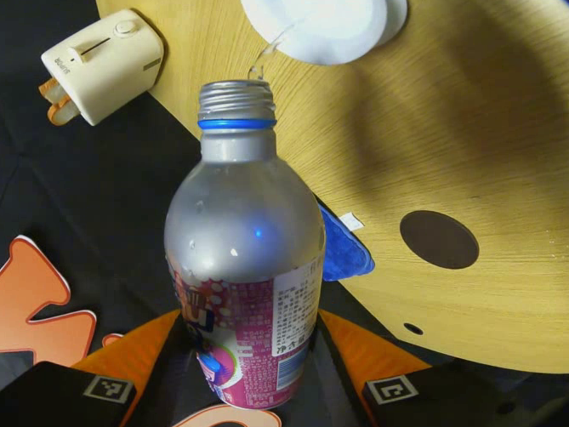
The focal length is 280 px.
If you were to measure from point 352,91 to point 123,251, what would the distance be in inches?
17.13

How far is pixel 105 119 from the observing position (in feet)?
1.357

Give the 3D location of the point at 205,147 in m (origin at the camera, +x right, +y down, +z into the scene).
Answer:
(-0.026, -0.025, 0.087)

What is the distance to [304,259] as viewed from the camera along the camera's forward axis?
9.1cm

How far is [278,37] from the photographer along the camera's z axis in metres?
0.151

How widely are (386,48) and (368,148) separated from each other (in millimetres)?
120

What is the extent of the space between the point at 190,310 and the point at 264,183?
0.200 feet

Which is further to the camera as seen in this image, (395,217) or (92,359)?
(395,217)

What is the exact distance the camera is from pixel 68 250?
1.185 ft

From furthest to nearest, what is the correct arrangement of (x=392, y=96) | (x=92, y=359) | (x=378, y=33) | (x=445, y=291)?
(x=445, y=291), (x=392, y=96), (x=378, y=33), (x=92, y=359)

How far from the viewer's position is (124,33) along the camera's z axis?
25.4 centimetres

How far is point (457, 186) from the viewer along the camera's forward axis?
217 mm

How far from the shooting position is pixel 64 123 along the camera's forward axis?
0.356 m

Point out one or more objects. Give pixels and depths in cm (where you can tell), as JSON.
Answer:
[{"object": "dark round coaster", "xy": [438, 239], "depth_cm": 28.7}, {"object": "silver water bottle", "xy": [244, 236]}, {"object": "open white teacup", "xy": [320, 2]}]

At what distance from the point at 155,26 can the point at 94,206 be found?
0.363m

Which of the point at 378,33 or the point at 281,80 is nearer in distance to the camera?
the point at 378,33

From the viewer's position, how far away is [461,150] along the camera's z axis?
0.186 metres

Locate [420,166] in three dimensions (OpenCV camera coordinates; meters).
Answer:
(0.130, -0.049, 0.231)
